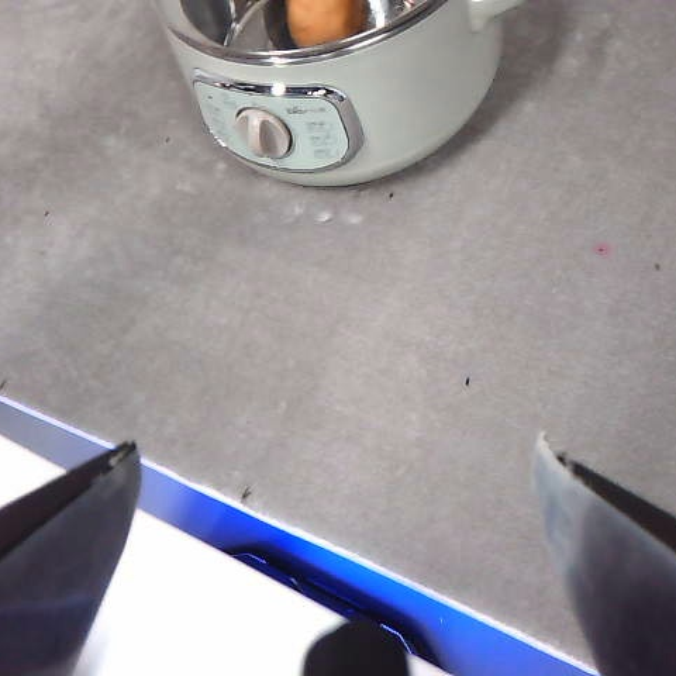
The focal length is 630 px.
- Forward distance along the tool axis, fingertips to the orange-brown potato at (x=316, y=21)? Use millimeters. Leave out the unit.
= 394
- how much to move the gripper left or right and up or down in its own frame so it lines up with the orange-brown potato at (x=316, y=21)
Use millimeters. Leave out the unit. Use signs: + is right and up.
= -22, 117
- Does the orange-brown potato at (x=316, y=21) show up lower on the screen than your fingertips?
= no
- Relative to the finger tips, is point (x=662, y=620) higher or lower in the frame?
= lower
